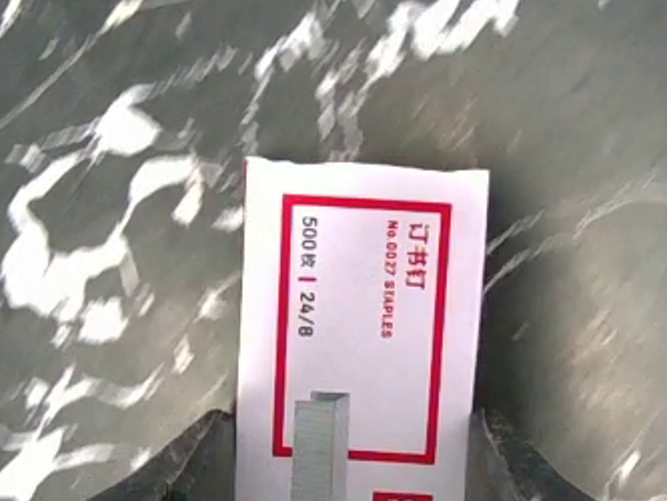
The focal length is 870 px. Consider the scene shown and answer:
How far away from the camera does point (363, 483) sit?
0.14 m

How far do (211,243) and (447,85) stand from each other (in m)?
0.05

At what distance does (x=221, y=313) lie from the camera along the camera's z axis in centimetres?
15.5

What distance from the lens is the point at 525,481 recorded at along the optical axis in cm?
10.4

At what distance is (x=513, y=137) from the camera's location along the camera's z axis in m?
0.15

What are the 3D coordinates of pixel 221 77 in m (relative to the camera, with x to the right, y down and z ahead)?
(-0.019, -0.029, 0.153)

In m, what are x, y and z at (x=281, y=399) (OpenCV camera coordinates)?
(-0.008, 0.024, 0.139)

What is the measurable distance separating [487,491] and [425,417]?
0.02 m

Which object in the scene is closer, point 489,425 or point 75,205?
point 489,425

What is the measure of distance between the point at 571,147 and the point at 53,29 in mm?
91

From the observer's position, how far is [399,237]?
0.452ft

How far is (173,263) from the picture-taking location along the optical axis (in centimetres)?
15.6

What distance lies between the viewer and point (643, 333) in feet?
0.48

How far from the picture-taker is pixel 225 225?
0.506 ft

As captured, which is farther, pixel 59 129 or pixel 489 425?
pixel 59 129

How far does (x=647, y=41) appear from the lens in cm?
14.4

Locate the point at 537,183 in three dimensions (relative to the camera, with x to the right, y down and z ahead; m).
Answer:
(0.035, -0.011, 0.147)

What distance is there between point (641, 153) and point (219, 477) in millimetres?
87

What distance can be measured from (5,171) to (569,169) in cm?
9.9

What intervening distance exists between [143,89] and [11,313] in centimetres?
4.7
